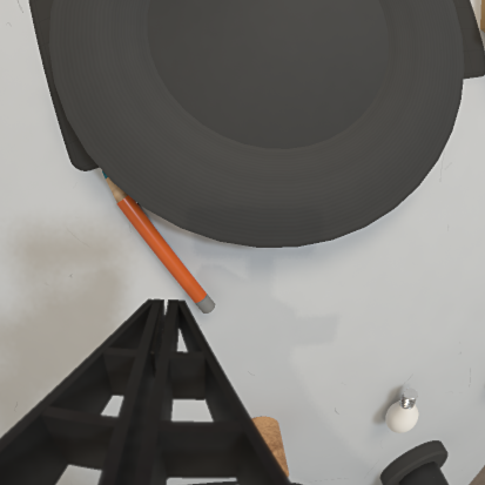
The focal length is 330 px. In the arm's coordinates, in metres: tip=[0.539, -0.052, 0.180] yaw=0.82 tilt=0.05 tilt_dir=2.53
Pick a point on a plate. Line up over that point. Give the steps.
Plate: at (258, 74)
Where the gripper would land: (185, 224)
Gap right in the picture ≈ 0.038 m
Gap up in the picture ≈ 0.077 m
Picture right, in the arm's axes = (cos(yaw), sin(yaw)) = (cos(0.82), sin(0.82)) = (0.682, 0.731)
Picture up, in the arm's axes = (-sin(yaw), cos(yaw)) = (-0.731, 0.682)
Move = gap right · picture right + gap up · picture up = 0.038 · (0.682, 0.731) + 0.077 · (-0.731, 0.682) = (-0.030, 0.080) m
Target = tip + move = (0.539, -0.052) + (-0.030, 0.080) = (0.509, 0.028) m
Length of the move = √((-0.030)² + 0.080²) = 0.085 m
Lined up to begin with (within 0.02 m)? 0.085 ≥ 0.02, so no
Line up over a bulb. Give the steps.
Bulb: at (403, 412)
Where the gripper would land: (185, 224)
Gap right in the picture ≈ 0.177 m
Gap up in the picture ≈ -0.168 m
Picture right, in the arm's axes = (cos(yaw), sin(yaw)) = (cos(0.82), sin(0.82)) = (0.682, 0.731)
Picture up, in the arm's axes = (-sin(yaw), cos(yaw)) = (-0.731, 0.682)
Move = gap right · picture right + gap up · picture up = 0.177 · (0.682, 0.731) + (-0.168) · (-0.731, 0.682) = (0.244, 0.015) m
Target = tip + move = (0.539, -0.052) + (0.244, 0.015) = (0.783, -0.037) m
Length of the move = √(0.244² + 0.015²) = 0.244 m
Lined up to begin with (within 0.02 m)? 0.244 ≥ 0.02, so no
